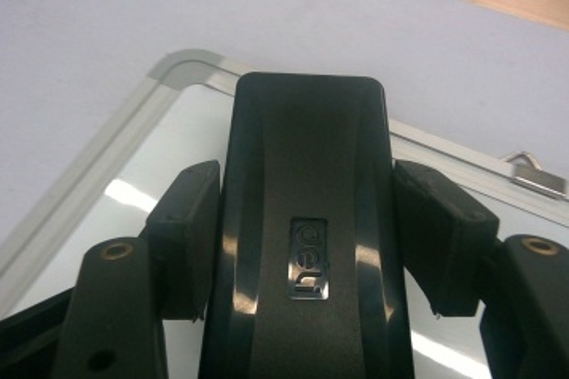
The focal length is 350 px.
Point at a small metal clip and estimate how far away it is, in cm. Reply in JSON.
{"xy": [531, 179], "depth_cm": 13.2}
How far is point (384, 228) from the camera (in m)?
0.084
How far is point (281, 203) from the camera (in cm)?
8.6
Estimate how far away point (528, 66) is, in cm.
17.6
